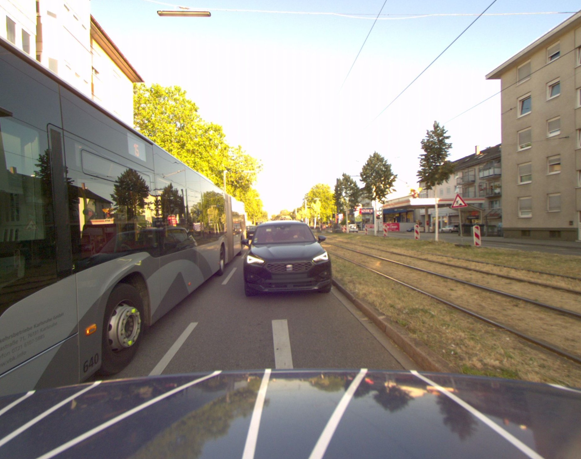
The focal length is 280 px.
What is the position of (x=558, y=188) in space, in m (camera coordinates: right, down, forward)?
(18.75, -2.90, 21.63)

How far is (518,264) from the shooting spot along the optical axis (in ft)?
35.7

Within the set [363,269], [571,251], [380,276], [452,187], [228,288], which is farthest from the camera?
[452,187]

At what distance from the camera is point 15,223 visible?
5.72ft

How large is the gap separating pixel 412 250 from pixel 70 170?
54.2ft

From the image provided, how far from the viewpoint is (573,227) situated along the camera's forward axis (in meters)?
20.7

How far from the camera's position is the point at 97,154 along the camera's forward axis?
2.65 meters

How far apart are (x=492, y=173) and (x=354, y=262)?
149ft

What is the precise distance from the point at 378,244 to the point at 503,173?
14289 millimetres

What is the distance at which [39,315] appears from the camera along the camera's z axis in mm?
1848

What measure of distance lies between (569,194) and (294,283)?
2451cm

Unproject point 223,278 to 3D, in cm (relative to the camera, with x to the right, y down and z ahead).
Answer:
(-222, 157, 901)

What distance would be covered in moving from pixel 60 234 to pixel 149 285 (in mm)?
1736

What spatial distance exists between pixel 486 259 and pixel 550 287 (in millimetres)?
5480

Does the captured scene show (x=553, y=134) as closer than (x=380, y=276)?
No

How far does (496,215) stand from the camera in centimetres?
4365

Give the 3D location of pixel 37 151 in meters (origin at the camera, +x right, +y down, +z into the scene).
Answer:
(-1.82, -0.56, 1.88)

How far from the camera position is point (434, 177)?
57.4 feet

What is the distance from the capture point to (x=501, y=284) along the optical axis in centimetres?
764

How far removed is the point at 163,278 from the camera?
13.4 feet

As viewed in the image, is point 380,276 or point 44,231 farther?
point 380,276

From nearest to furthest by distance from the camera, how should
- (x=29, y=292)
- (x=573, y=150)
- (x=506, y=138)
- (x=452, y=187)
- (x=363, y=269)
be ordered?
(x=29, y=292)
(x=363, y=269)
(x=573, y=150)
(x=506, y=138)
(x=452, y=187)
